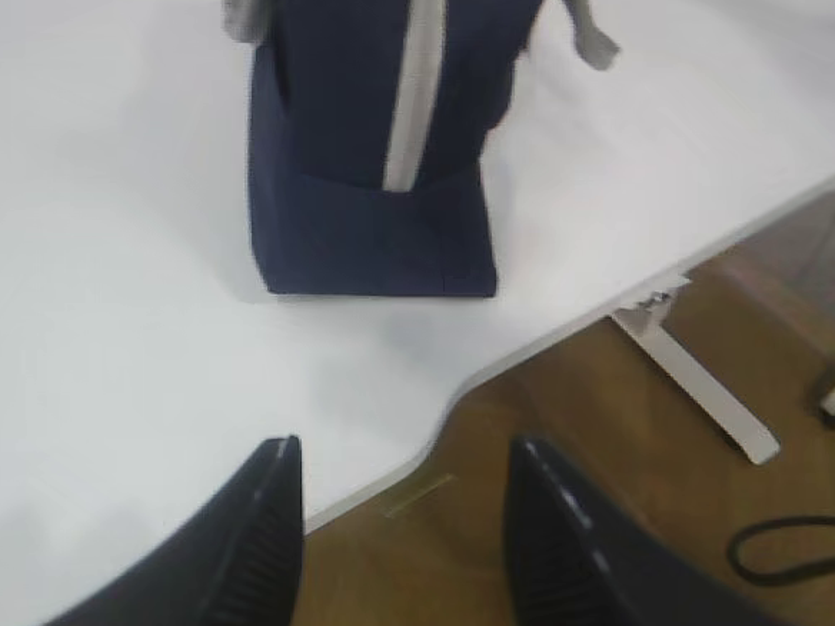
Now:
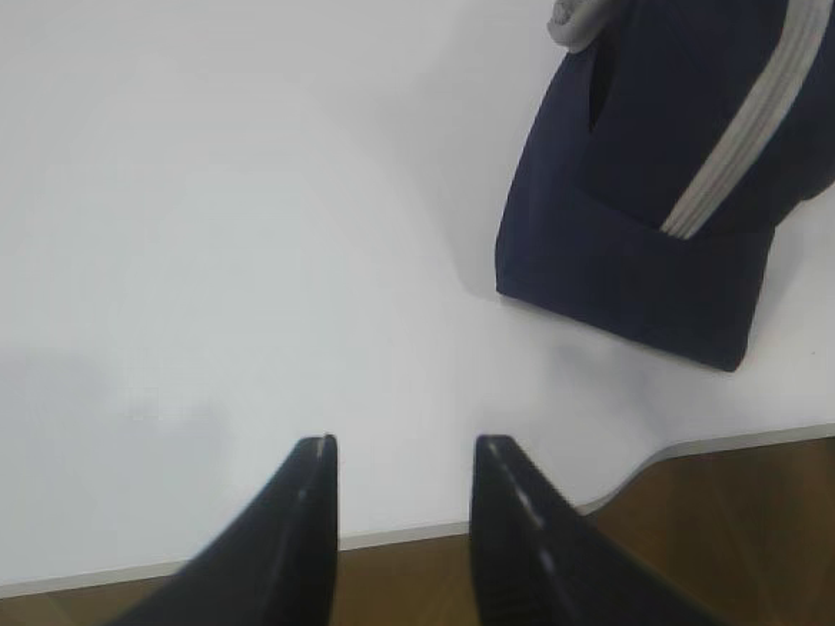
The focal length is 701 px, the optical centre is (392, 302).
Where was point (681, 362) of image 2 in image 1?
[450, 301]
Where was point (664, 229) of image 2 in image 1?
[385, 188]
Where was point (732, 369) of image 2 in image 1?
[494, 293]
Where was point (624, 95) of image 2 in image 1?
[303, 75]
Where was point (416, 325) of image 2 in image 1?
[199, 352]
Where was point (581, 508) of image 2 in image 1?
[404, 464]
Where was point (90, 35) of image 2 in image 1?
out of view
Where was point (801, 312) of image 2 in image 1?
[533, 225]
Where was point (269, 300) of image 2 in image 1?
[32, 382]
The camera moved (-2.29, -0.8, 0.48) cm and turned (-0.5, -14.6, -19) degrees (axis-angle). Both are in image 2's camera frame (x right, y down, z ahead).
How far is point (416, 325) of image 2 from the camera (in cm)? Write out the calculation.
Same point in image 1: (199, 352)
Lens distortion: small
Without the rotation = (199, 352) rotated by (0.5, 14.6, 19) degrees = (375, 310)
Disparity in x = 375 - 416 = -41 px
Pixels from centre = 375 - 392 = -17 px
Depth = (focal length × move right - pixels from centre × move ahead) / disparity = (701 × (-2.29) - (-17) × 0.48) / (-41) = (-1605.29 - (-8.16)) / (-41) = -1597.13 / (-41) = 39.0 cm
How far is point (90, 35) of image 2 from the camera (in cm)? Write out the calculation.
Same point in image 1: out of view, so can't triangulate
Depth ≈ 58.6 cm
